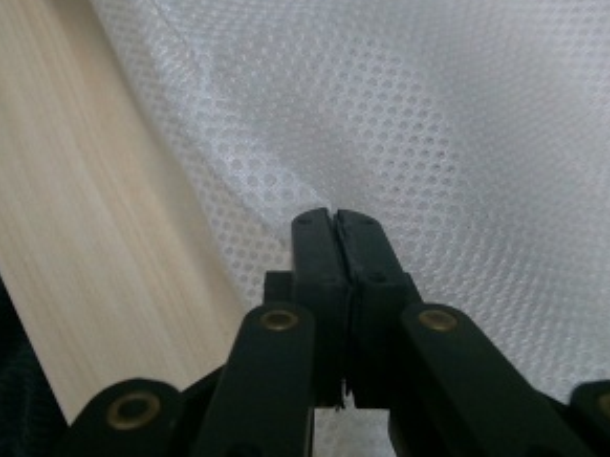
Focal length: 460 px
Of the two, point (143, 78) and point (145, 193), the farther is point (145, 193).
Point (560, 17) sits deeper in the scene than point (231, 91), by 4 centimetres.
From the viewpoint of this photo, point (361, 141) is 12 centimetres away.
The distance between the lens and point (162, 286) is 15 centimetres.
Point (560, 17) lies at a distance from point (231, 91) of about 12 centimetres.
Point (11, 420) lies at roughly 17 centimetres from the camera.
